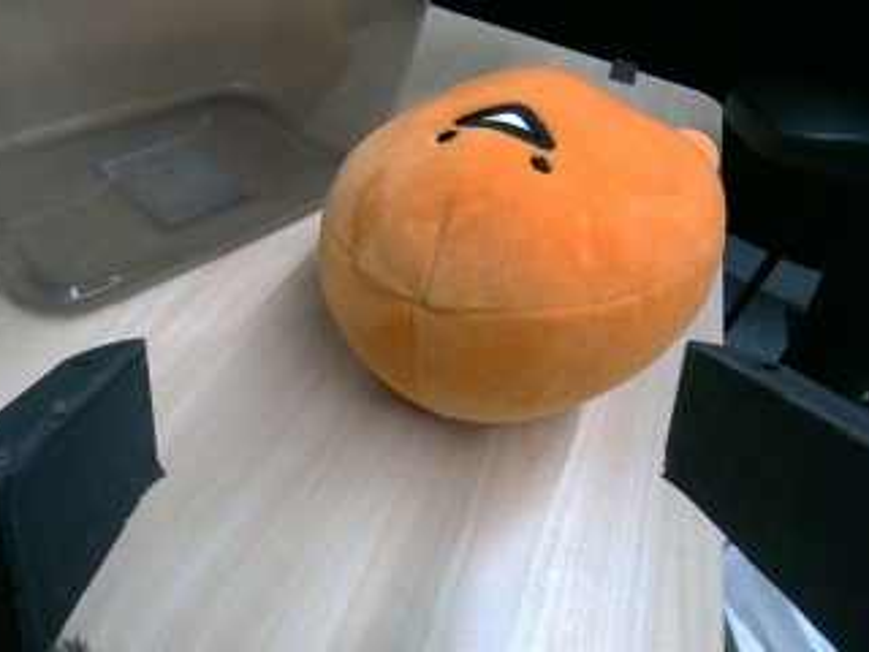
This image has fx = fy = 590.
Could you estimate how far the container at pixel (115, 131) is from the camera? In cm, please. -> approx. 18.7 cm
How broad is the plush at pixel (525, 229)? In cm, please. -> approx. 10.9 cm
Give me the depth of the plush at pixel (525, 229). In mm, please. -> approx. 146 mm
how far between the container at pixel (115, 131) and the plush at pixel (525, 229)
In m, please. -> approx. 0.131 m
